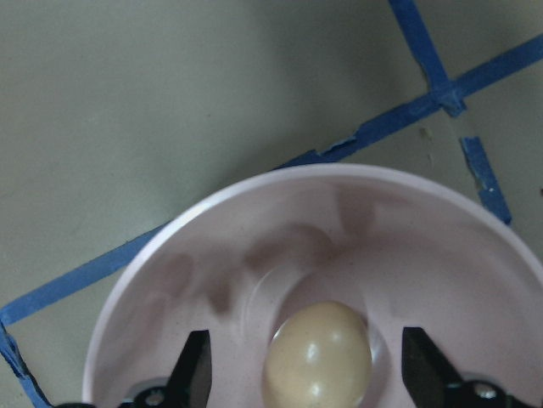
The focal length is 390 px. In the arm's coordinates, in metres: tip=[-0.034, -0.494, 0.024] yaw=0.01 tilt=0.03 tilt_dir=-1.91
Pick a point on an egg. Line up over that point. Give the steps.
Egg: at (317, 365)
Spot straight below the gripper: (304, 346)
Offset right in the image ≈ 0.005 m
Offset up in the image ≈ -0.004 m
Image right, in the arm's axes = (cos(yaw), sin(yaw)) = (cos(0.01), sin(0.01)) = (1.000, 0.010)
Image up, in the arm's axes = (-sin(yaw), cos(yaw)) = (-0.010, 1.000)
Move = offset right × image right + offset up × image up = 0.005 × (1.000, 0.010) + (-0.004) × (-0.010, 1.000) = (0.005, -0.004) m
Target = tip + move = (-0.034, -0.494) + (0.005, -0.004) = (-0.029, -0.498) m
Length of the move = √(0.005² + (-0.004)²) = 0.006 m
Lined up before the move (within 0.02 m)? 0.006 < 0.02, so yes
